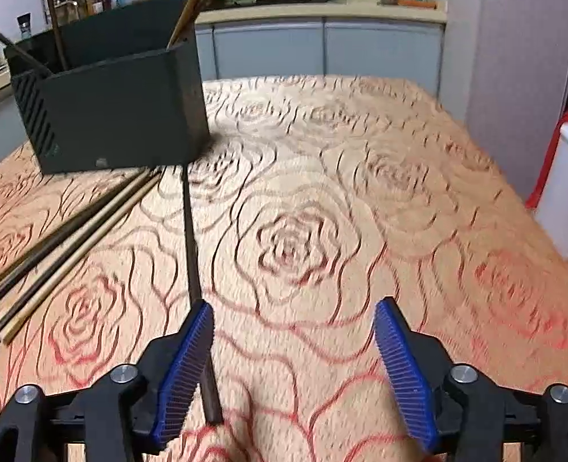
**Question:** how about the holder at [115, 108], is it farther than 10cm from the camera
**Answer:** yes

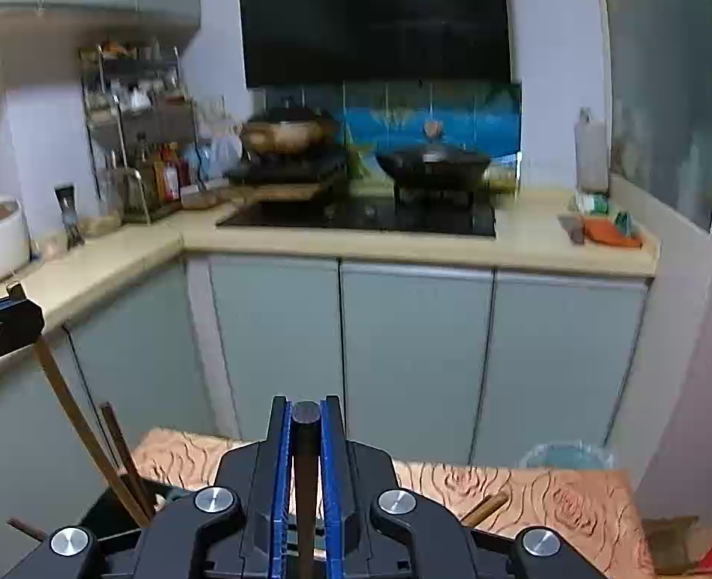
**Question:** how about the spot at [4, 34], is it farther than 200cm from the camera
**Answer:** no

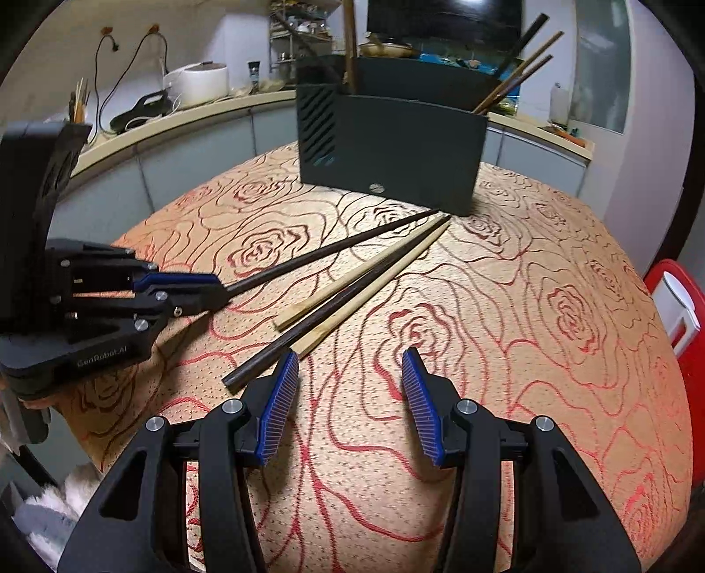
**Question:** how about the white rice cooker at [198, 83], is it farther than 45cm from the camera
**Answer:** yes

